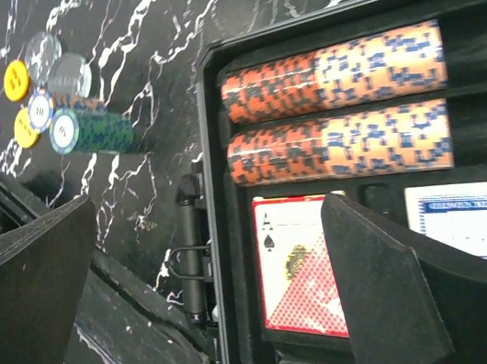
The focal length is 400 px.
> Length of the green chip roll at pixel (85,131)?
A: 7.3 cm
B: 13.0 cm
A
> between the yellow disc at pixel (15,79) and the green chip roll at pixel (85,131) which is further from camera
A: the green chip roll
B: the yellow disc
B
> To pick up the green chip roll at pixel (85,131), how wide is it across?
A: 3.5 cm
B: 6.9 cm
A
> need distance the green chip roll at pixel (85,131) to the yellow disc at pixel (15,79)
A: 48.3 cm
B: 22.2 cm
B
